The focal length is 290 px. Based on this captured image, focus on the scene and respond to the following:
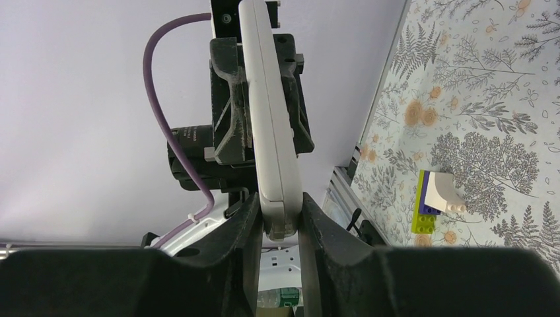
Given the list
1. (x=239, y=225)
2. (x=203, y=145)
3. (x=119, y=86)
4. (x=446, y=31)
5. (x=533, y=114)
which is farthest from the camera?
(x=119, y=86)

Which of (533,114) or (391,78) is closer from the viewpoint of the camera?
(533,114)

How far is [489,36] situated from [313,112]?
15.35 inches

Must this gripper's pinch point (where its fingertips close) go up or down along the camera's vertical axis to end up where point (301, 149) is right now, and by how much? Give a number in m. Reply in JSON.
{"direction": "up", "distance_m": 0.026}

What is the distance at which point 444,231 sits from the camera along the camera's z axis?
409mm

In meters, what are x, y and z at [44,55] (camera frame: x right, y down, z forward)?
(-0.461, -0.205, 0.547)

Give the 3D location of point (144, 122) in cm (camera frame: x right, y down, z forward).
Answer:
(-31.0, -8.8, 64.0)

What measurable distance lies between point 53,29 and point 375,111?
65.0 cm

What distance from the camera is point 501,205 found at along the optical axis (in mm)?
332

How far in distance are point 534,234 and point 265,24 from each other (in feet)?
1.128

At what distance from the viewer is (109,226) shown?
75.4 centimetres

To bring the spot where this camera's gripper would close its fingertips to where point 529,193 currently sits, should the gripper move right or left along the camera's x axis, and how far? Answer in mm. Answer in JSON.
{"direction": "right", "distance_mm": 267}

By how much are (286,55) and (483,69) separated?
307 millimetres

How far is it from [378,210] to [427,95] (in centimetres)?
23.6

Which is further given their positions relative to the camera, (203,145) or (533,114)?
(533,114)

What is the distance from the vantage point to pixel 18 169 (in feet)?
2.111

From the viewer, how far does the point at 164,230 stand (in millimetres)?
794

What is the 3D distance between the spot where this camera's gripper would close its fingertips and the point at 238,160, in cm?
6.0

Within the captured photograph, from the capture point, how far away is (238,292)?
2.38 inches

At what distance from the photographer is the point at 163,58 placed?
585 mm

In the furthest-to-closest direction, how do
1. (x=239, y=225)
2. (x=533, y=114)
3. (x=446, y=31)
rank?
(x=446, y=31) → (x=533, y=114) → (x=239, y=225)

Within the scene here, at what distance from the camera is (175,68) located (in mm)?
597

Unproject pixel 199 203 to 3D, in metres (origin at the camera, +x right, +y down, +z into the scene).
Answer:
(-0.223, 0.111, 0.768)

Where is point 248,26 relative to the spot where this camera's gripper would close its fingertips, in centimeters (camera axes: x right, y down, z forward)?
(-1.8, -9.2, 0.6)

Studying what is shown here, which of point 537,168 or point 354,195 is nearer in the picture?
point 537,168

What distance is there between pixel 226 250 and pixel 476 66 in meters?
0.439

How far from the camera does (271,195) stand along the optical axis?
0.383 ft
